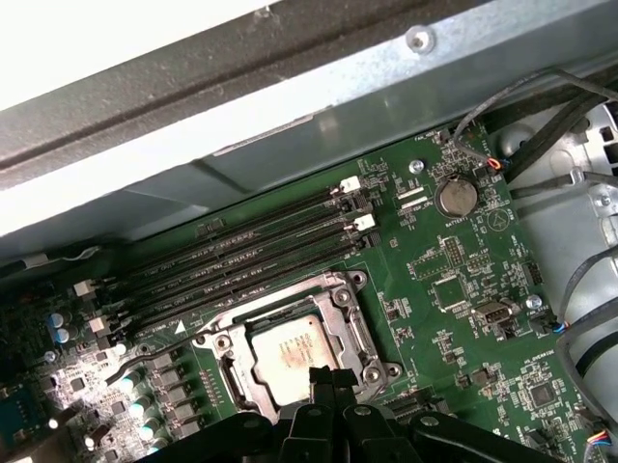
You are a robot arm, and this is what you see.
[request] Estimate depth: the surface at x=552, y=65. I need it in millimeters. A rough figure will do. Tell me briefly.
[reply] The surface at x=552, y=65 appears at a camera distance of 170mm.
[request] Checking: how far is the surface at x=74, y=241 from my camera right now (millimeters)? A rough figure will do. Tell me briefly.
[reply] The surface at x=74, y=241 lies at roughly 174mm from the camera.
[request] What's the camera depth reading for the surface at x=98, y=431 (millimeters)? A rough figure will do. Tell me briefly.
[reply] The surface at x=98, y=431 appears at a camera distance of 209mm.
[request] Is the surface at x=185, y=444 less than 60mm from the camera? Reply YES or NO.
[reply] NO
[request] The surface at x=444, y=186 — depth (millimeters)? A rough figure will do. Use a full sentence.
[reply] The photo places the surface at x=444, y=186 at a depth of 206mm.
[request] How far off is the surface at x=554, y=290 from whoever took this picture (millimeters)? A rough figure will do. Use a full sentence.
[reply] Relative to the camera, the surface at x=554, y=290 sits at a depth of 226mm.
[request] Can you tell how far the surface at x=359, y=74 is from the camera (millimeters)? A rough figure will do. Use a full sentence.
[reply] The camera's distance to the surface at x=359, y=74 comes out to 62mm.
